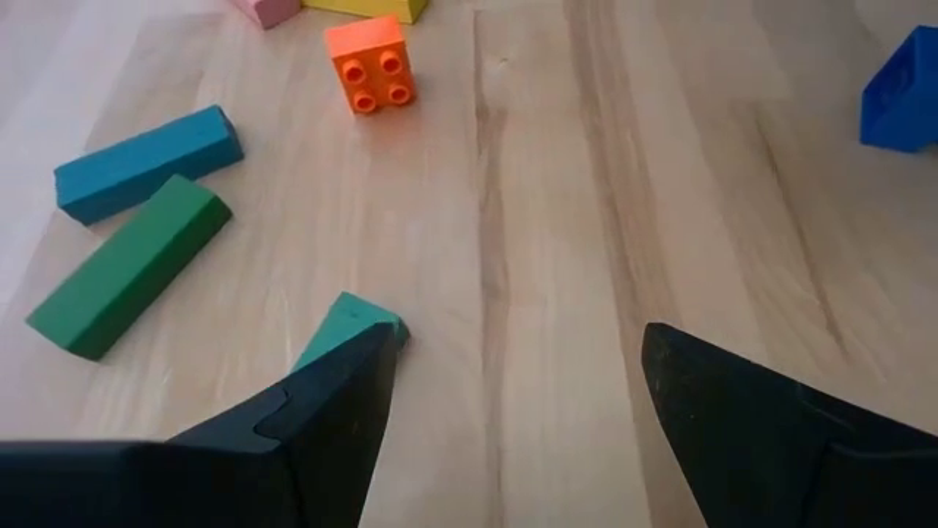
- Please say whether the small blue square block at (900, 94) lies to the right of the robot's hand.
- yes
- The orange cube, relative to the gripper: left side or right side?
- left
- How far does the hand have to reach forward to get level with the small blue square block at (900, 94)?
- 9.1 centimetres
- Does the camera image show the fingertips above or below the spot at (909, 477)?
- above
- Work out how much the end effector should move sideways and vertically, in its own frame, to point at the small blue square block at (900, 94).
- right: 14.9 centimetres, then up: 5.7 centimetres
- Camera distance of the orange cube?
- 19.5 centimetres
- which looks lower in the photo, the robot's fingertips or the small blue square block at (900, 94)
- the robot's fingertips
